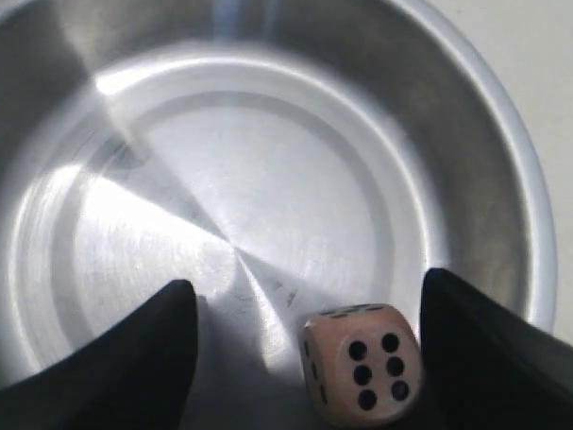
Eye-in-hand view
[request] i need the depth for the spot at pixel (402, 254)
Answer in a sentence.
[reply] The spot at pixel (402, 254) lies at roughly 16.6 cm from the camera.
[request] farther from camera: the spot at pixel (408, 60) or the spot at pixel (13, 398)? Answer in a sentence.
[reply] Looking at the spot at pixel (408, 60) and the spot at pixel (13, 398), the one further back is the spot at pixel (408, 60).
[request] How far does the spot at pixel (320, 259) lie from the point of view of this shot? Answer in a sentence.
[reply] The camera sees the spot at pixel (320, 259) at a depth of 16.5 cm.
[request] Tell me the distance from the viewpoint to the spot at pixel (376, 49). Answer in a sentence.
[reply] Seen from the camera, the spot at pixel (376, 49) lies at a depth of 15.7 cm.
[request] Need depth of the spot at pixel (374, 52) from the camera. Answer in a sentence.
[reply] In camera coordinates, the spot at pixel (374, 52) has a depth of 15.8 cm.
[request] how far away is the spot at pixel (20, 178) from the camera in this shot
Answer in a sentence.
[reply] The scene depth at the spot at pixel (20, 178) is 15.1 cm.
